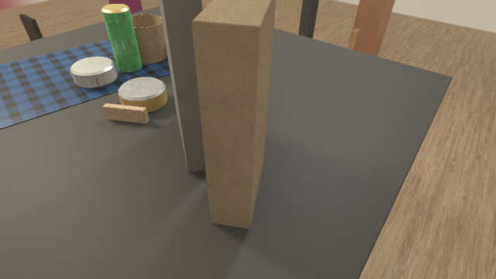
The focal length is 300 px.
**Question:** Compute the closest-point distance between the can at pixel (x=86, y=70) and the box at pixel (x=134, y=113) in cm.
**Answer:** 10.7

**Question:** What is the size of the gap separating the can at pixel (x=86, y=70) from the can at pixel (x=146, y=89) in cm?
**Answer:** 6.5

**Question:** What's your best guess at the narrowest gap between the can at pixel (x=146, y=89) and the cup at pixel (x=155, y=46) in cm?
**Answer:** 12.5

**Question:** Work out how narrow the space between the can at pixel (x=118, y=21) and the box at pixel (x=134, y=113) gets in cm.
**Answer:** 15.9

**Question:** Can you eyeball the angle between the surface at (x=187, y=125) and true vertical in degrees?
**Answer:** 0

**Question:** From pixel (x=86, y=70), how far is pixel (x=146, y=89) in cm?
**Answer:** 15.2

